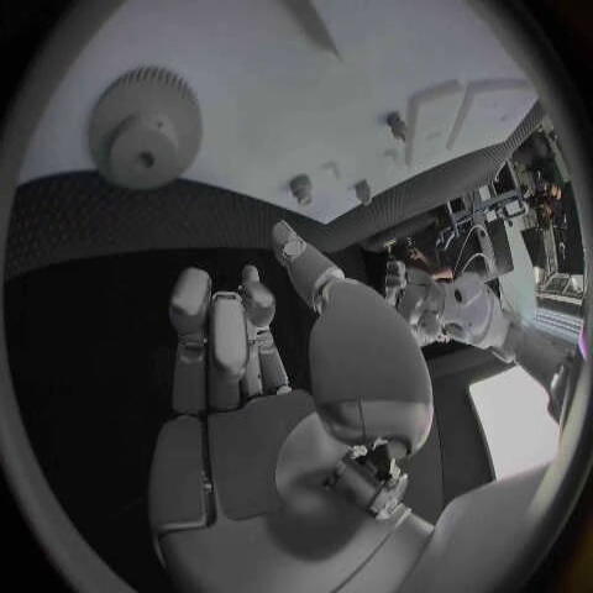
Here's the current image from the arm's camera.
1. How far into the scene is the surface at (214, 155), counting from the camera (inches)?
About 3.7 inches
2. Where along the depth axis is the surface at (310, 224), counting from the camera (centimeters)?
About 31.3 centimeters
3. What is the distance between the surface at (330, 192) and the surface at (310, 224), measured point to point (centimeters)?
About 10.6 centimeters
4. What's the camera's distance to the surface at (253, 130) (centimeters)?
About 8.9 centimeters
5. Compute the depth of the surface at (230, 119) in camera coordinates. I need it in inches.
About 2.9 inches
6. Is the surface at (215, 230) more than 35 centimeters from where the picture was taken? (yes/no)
No
